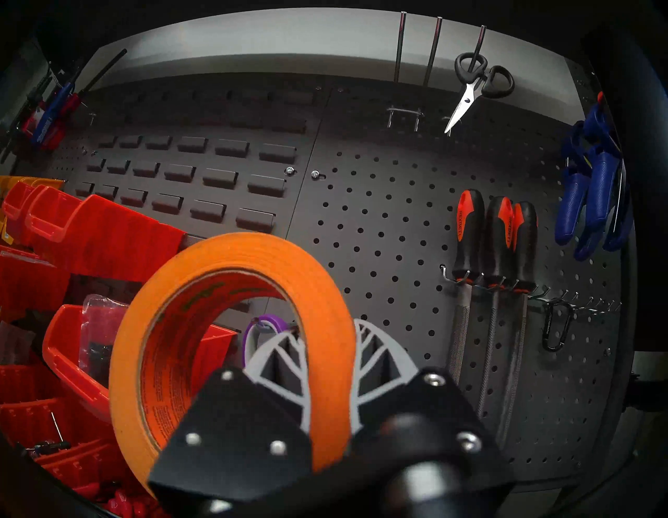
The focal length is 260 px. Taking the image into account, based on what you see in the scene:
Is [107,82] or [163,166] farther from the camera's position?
[107,82]

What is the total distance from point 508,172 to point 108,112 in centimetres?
73.4

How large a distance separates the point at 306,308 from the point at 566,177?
0.35m

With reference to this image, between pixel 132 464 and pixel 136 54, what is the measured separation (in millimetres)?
1109

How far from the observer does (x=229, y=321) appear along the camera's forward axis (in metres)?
0.30

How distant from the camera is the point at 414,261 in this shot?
0.962ft

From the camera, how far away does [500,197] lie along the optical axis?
273 mm

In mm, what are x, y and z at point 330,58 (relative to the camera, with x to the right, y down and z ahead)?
(3, -452, 527)

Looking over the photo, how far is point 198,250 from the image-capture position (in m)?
0.11

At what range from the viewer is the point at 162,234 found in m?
0.29

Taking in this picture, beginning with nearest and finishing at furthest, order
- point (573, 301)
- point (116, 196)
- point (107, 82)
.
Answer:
point (573, 301) → point (116, 196) → point (107, 82)

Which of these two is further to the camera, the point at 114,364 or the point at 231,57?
the point at 231,57

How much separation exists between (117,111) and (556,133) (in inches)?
31.03

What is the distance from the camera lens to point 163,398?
97mm

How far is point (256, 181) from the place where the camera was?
0.34 m

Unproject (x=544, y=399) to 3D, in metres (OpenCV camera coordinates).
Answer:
(0.245, 0.162, 0.237)

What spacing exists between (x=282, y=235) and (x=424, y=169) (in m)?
0.20

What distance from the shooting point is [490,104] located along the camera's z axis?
1.091 feet

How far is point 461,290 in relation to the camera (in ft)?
0.84

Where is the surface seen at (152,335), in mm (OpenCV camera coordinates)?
(-73, 32, 97)

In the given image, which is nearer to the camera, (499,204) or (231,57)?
(499,204)

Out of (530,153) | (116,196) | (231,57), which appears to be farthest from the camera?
(231,57)

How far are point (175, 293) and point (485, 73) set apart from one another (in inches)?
12.70
